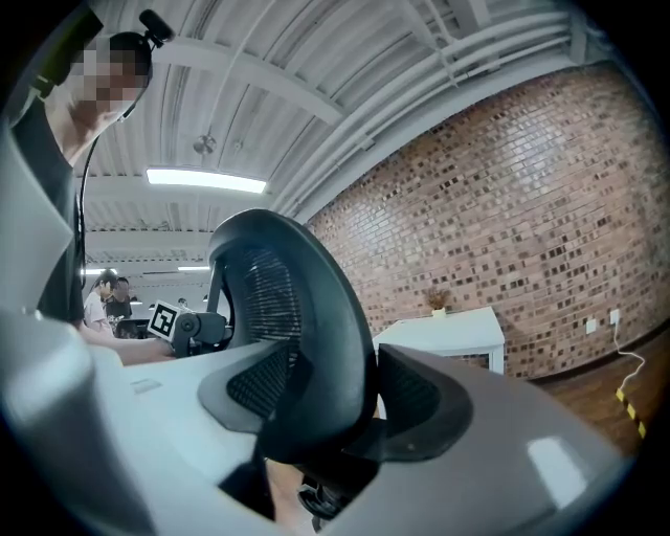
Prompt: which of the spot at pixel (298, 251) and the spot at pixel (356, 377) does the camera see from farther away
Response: The spot at pixel (298, 251) is the more distant one.

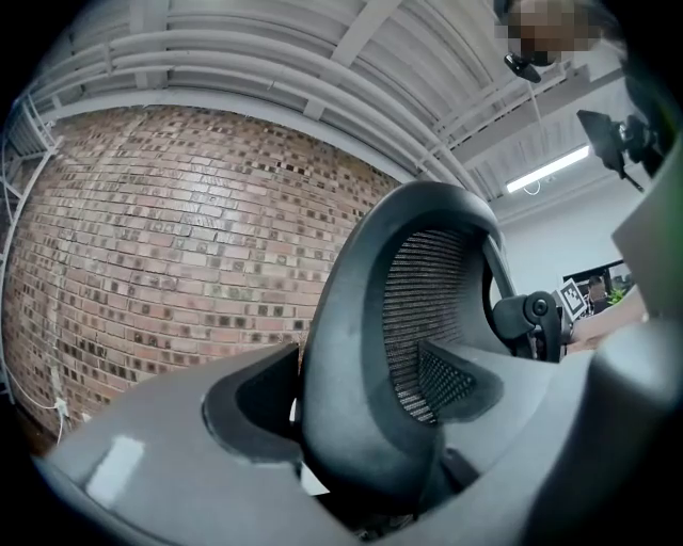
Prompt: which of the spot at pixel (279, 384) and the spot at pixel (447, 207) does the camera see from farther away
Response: The spot at pixel (447, 207) is the more distant one.

